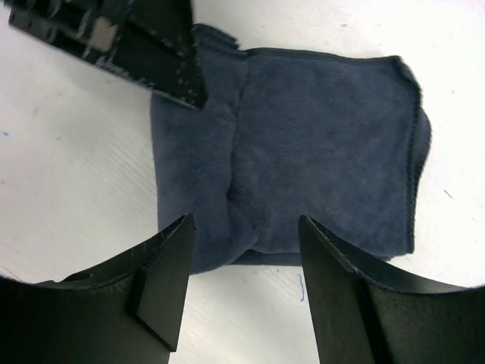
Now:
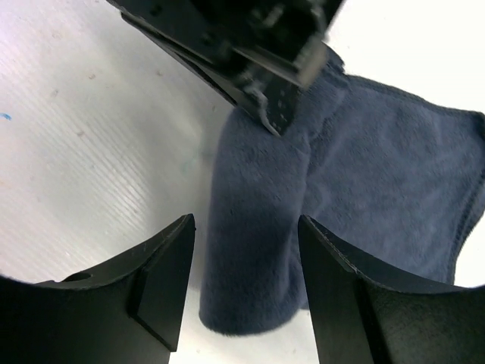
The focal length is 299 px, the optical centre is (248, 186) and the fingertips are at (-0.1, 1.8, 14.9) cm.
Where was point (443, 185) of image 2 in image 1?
[382, 131]
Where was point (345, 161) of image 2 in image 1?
[275, 123]
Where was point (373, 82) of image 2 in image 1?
[278, 49]
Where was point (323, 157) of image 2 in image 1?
[251, 123]
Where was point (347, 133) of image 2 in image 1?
[269, 98]
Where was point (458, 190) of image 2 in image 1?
[399, 133]
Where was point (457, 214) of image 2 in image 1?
[403, 156]
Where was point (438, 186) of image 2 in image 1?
[377, 133]
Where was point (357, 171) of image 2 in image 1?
[289, 130]
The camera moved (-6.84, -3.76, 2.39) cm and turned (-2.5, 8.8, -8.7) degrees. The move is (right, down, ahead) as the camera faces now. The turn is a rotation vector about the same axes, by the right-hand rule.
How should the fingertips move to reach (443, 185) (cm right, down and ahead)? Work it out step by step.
Match in image 1: (382, 131)
Lens distortion: small
With the camera's turn undone = (382, 131) rotated by (2.5, -8.8, 8.7) degrees = (338, 137)
Shift in x = 338 - 443 = -105 px
Pixels from centre = 338 - 248 = 90 px
Depth = (focal length × move right - pixels from centre × move ahead) / shift = (299 × (-6.84) - 90 × 2.39) / (-105) = (-2045.16 - 215.1) / (-105) = -2260.26 / (-105) = 21.5 cm
Right of the camera ≈ 14.2 cm
Down from the camera ≈ -0.1 cm
From the fingertips = (right, down, depth) - fingertips = (14.2, -0.1, 21.5) - (-0.1, 1.8, 14.9) = (14.3, -1.9, 6.6) cm
Between the fingers? no
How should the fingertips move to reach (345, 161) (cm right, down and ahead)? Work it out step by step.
Match in image 1: (275, 123)
Lens distortion: small
With the camera's turn undone = (275, 123) rotated by (2.5, -8.8, 8.7) degrees = (239, 111)
Shift in x = 239 - 345 = -106 px
Pixels from centre = 239 - 248 = -9 px
Depth = (focal length × move right - pixels from centre × move ahead) / shift = (299 × (-6.84) - (-9) × 2.39) / (-106) = (-2045.16 - (-21.51)) / (-106) = -2023.65 / (-106) = 19.1 cm
Right of the camera = (x - centre x) × depth / focal length = (345 - 248) × 19.1 / 299 = 6.2 cm
Down from the camera = (y - centre y) × depth / focal length = (161 - 186) × 19.1 / 299 = -1.6 cm
From the fingertips = (right, down, depth) - fingertips = (6.2, -1.6, 19.1) - (-0.1, 1.8, 14.9) = (6.3, -3.4, 4.2) cm
Between the fingers? no
